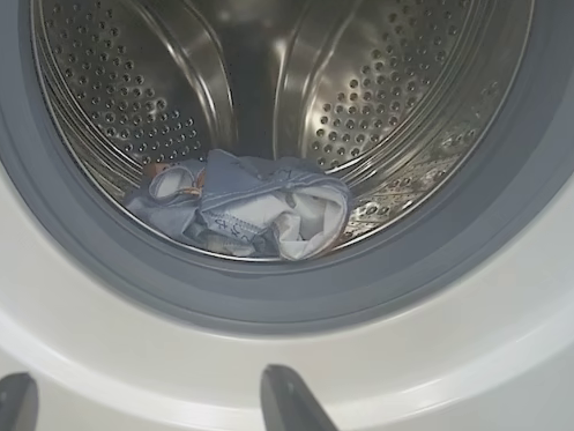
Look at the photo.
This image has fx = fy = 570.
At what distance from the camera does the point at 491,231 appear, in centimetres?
34.3

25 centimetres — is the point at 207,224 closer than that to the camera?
No

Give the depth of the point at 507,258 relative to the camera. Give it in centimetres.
35.5

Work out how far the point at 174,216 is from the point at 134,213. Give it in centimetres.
2.9

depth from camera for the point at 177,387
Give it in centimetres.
36.8

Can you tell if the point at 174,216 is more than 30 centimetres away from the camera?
Yes

